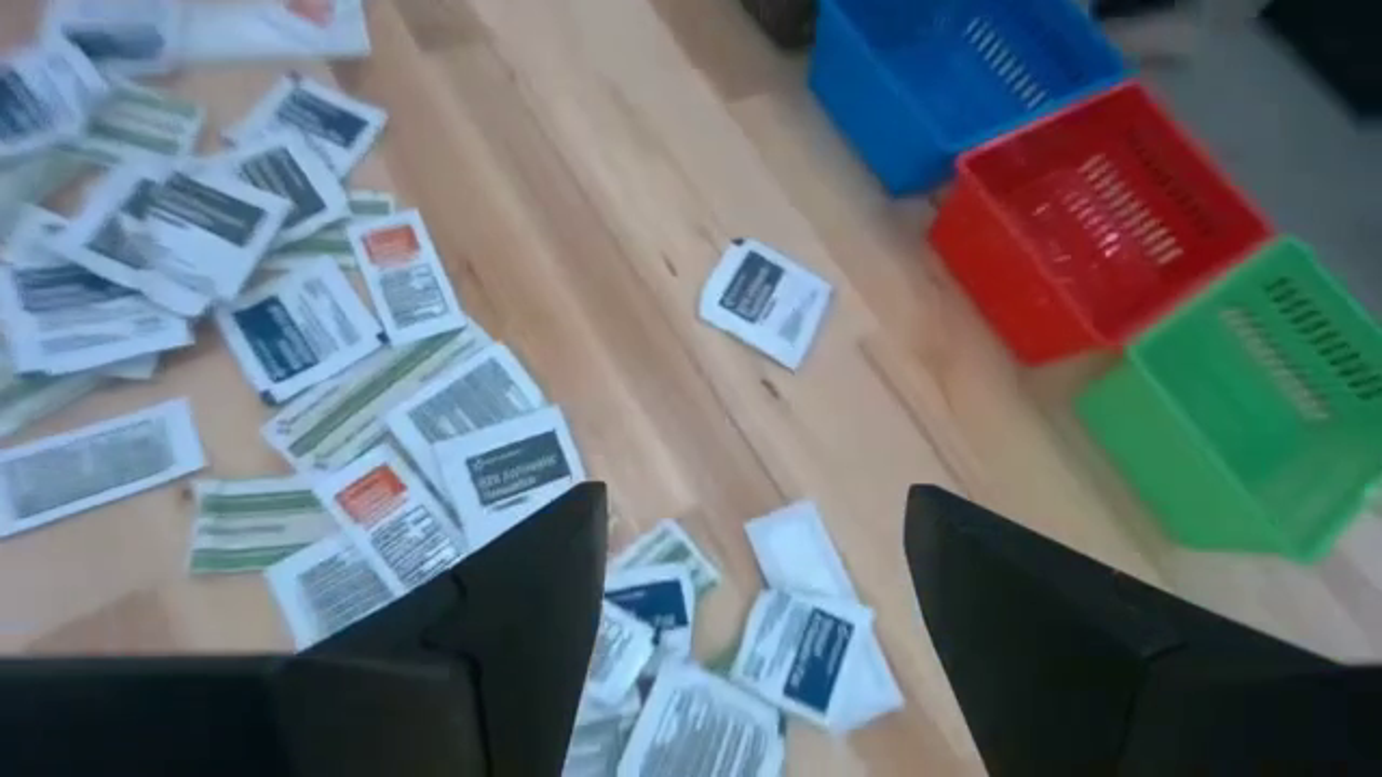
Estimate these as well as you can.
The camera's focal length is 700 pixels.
Q: Estimate the camera's range to the thin white packet near <765, 298>. In centimetres, please. Just the number.
A: 33.7
Q: is the thin white packet near <765, 298> thinner than 3 centimeters across
A: no
